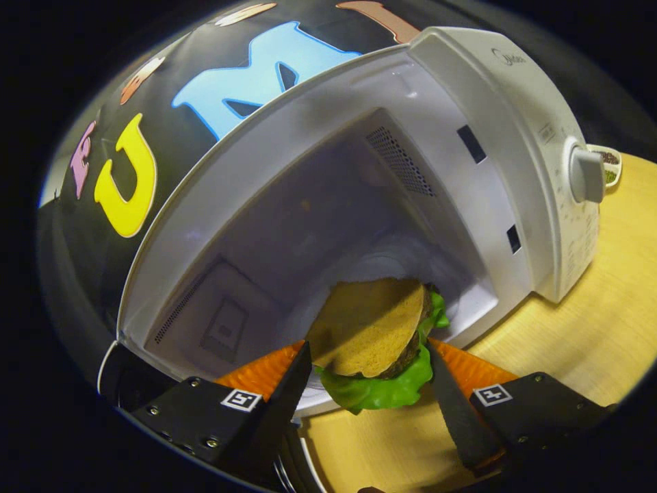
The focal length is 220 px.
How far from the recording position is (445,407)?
2.79 inches

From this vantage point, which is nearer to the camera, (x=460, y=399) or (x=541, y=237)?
(x=460, y=399)

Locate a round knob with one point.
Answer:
(586, 174)

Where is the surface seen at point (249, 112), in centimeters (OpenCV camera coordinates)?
(-16.6, -29.3, 33.9)

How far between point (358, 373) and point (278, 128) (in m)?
0.145

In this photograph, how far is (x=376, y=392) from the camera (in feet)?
0.319

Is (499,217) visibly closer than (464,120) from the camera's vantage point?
No

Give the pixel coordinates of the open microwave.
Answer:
(345, 205)

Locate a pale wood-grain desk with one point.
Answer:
(612, 309)

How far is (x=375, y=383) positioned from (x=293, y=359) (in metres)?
0.050

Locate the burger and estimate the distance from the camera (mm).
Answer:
(375, 335), 117 mm

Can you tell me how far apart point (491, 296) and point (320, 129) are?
0.533 ft

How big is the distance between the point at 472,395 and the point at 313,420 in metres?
0.209

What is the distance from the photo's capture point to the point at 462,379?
0.238 ft

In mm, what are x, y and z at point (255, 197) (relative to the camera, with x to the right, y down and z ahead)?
(-33, -25, 95)

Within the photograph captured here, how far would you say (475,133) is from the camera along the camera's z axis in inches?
3.21

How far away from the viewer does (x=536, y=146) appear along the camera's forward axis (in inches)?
2.32

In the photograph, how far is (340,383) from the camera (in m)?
0.109

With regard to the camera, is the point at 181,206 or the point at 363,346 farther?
the point at 363,346

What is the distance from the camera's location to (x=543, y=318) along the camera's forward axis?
0.348ft

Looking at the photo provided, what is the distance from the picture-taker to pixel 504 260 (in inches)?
4.46
